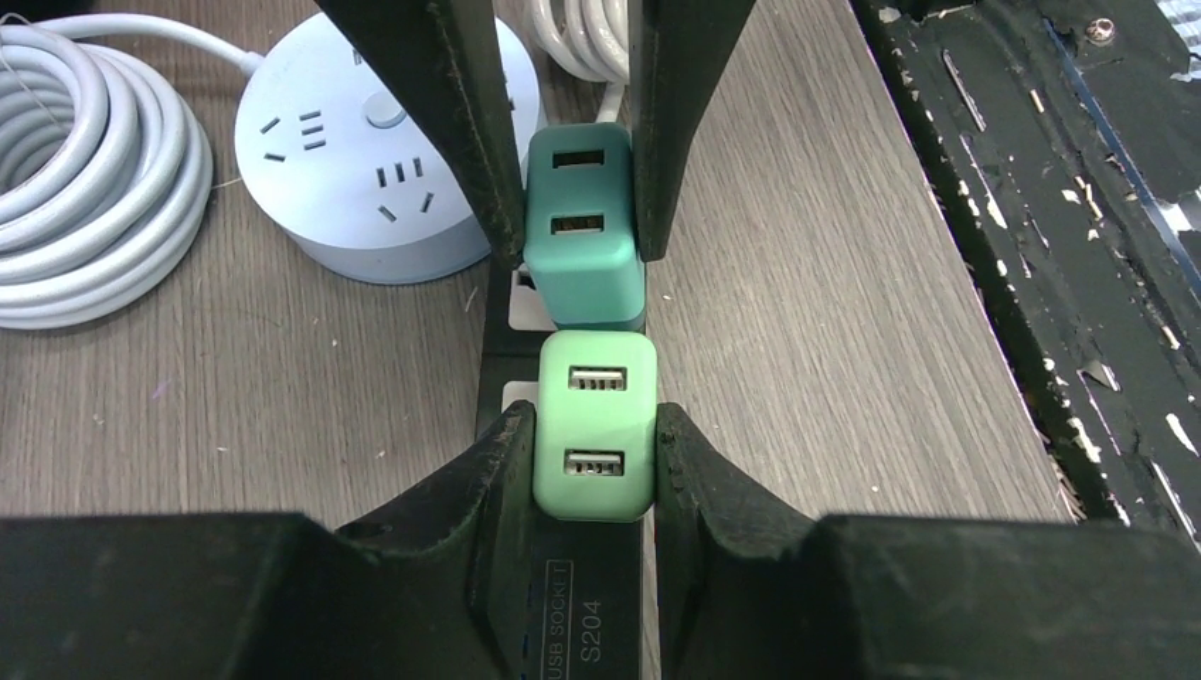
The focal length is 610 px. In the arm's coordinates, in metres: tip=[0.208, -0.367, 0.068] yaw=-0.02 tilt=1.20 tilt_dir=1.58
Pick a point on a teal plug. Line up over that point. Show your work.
Teal plug: pixel (585, 265)
Where the gripper would land: (590, 417)
Offset right in the picture ~ 0.001 m
Offset up in the picture ~ 0.029 m
Picture right, in the arm's axes = (cos(yaw), sin(yaw)) = (cos(-0.02), sin(-0.02)) = (1.000, -0.020)
Picture up, in the arm's axes = (-sin(yaw), cos(yaw)) = (0.020, 1.000)
Move = offset right * picture right + offset up * picture up = 0.001 * (1.000, -0.020) + 0.029 * (0.020, 1.000) = (0.002, 0.029) m
New position = tip + move = (0.208, -0.367) + (0.002, 0.029) = (0.210, -0.338) m
Length of the move = sqrt(0.002**2 + 0.029**2) = 0.029 m
Lined up before the move (within 0.02 m)? 0.029 >= 0.02, so no
